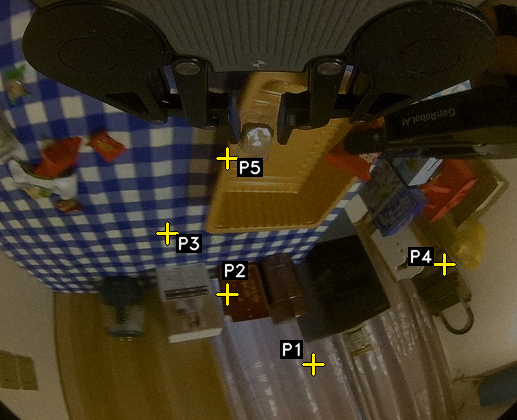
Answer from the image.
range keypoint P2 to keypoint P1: 121.0 centimetres
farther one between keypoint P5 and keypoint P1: keypoint P1
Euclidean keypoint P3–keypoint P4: 214.1 centimetres
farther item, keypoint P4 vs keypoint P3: keypoint P4
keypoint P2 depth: 60.6 centimetres
